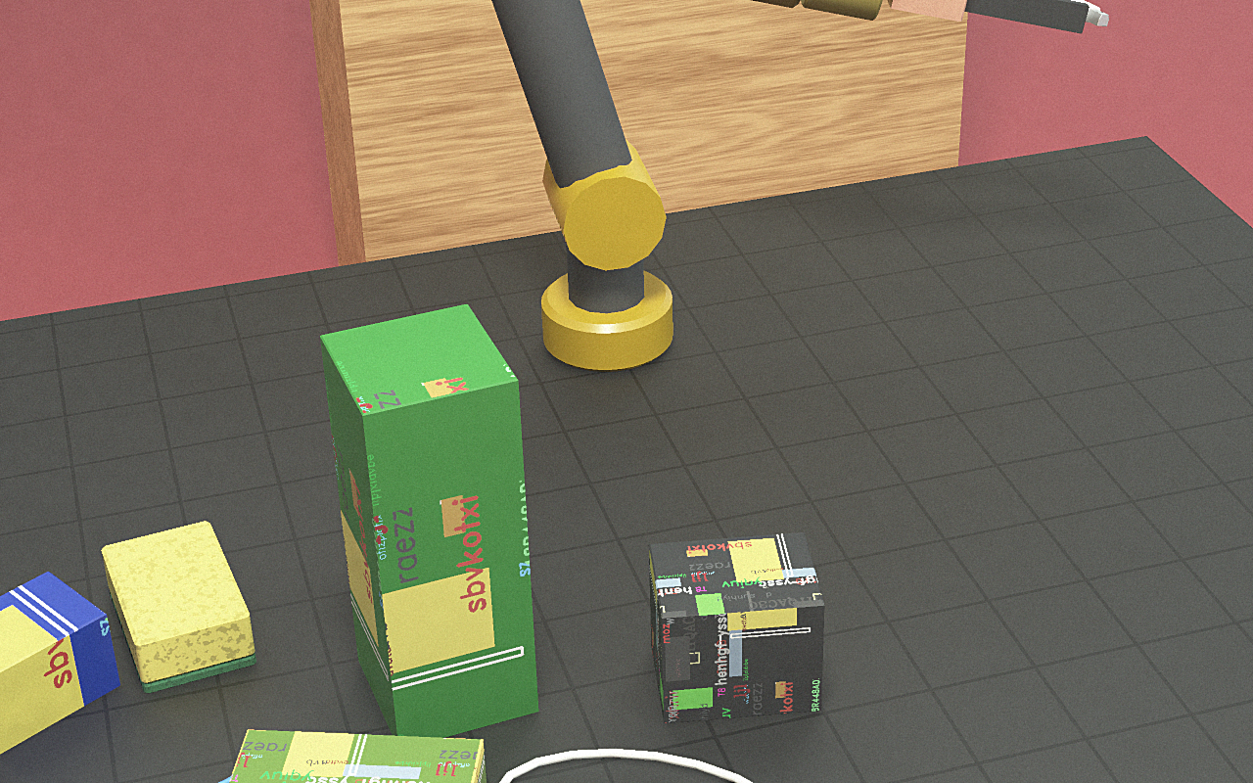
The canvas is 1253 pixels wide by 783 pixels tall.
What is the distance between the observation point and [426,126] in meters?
2.297

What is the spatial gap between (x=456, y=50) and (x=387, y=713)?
128.7cm

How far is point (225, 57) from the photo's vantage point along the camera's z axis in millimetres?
3427

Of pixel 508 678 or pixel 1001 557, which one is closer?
pixel 508 678

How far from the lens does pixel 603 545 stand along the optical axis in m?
1.215

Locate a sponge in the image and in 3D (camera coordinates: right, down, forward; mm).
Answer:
(178, 607), at (-232, 112, 1122)

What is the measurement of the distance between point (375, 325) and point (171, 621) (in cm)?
20.4

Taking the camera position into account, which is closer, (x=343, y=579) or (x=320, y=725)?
(x=320, y=725)

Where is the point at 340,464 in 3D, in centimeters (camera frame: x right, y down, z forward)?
(-13.9, 3.5, 105.4)

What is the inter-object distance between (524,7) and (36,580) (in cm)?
42.1

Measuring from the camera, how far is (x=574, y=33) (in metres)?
1.262

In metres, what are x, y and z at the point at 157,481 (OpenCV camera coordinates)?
(-0.278, 0.053, 1.280)

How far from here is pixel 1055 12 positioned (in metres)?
1.318

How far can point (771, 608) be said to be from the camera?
1.055 m

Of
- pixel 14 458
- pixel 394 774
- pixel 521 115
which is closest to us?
pixel 394 774

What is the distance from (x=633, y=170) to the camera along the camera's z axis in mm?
1317

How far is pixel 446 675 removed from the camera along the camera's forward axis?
3.486 feet

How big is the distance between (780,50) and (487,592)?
142.7 cm
